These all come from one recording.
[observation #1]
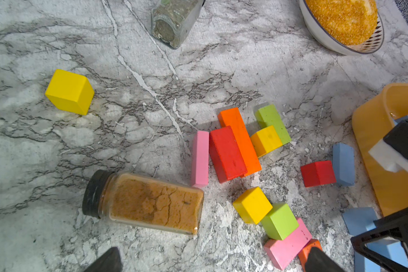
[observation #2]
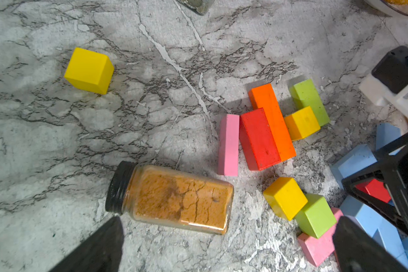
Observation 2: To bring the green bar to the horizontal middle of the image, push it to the left.
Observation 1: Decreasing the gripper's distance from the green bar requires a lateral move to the right.
